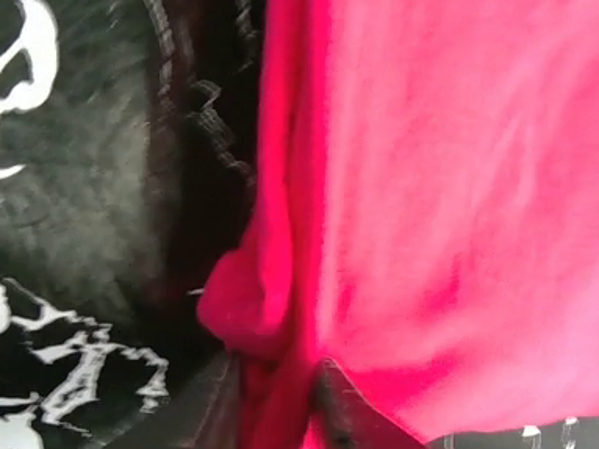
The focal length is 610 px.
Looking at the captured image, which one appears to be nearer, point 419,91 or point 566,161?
point 419,91

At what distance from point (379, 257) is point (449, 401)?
0.06 metres

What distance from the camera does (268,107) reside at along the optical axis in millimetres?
142

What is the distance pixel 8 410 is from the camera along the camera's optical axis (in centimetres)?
12.0

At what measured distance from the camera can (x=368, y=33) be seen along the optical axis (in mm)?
159

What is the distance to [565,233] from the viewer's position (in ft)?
0.73

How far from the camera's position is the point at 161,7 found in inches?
5.32

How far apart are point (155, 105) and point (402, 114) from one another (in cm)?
7.0

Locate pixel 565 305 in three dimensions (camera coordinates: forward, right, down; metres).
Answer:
(0.227, 0.099, 0.031)

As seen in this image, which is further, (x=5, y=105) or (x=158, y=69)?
(x=158, y=69)

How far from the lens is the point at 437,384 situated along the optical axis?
0.628ft

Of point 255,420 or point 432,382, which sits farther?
point 432,382

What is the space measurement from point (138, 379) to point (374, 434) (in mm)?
69

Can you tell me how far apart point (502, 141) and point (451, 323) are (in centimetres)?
6.0

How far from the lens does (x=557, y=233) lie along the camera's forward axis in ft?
0.72

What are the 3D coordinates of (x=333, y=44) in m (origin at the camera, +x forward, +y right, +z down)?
(0.148, 0.008, -0.042)

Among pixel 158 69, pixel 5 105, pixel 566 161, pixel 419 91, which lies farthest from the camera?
pixel 566 161

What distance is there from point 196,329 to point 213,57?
0.07 metres

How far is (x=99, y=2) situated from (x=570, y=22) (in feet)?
0.50

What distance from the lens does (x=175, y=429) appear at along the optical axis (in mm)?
91

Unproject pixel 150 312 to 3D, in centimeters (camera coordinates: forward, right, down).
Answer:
(14.0, -3.5, 2.0)

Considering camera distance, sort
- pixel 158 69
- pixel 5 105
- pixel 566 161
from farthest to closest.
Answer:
pixel 566 161, pixel 158 69, pixel 5 105

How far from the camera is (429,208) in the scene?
183mm
